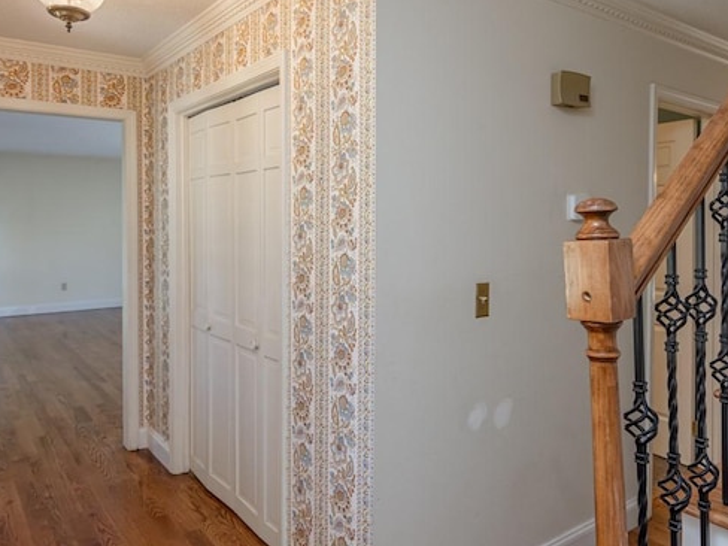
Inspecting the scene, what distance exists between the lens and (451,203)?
201 cm

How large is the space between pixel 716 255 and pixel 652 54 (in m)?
1.34

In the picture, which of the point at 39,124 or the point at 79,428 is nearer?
the point at 79,428

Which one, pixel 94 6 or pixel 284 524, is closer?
pixel 94 6

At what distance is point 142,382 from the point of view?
3675 millimetres

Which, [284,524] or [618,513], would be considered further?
[284,524]

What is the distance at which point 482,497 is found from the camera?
216 cm

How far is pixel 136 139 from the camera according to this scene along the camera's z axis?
11.6 ft

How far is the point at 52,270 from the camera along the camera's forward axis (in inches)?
354

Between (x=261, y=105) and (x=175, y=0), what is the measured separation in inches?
24.1

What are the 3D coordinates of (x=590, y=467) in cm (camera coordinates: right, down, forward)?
(99, 85, 257)

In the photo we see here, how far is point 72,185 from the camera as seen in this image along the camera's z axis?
8.98 meters

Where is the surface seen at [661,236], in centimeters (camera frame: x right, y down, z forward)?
(49, -6, 98)

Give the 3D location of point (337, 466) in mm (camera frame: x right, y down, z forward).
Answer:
(-89, 654, 1980)

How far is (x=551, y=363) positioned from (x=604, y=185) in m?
0.80

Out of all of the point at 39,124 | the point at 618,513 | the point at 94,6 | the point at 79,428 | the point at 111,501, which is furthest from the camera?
the point at 39,124

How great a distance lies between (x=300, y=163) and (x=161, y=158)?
1.60m

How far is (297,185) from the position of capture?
84.3 inches

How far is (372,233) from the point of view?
1.82 metres

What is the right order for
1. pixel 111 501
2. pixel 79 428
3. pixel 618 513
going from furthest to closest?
pixel 79 428 > pixel 111 501 > pixel 618 513

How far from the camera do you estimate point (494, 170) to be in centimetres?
212

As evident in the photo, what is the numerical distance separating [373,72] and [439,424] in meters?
1.18

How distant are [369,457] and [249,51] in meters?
1.71
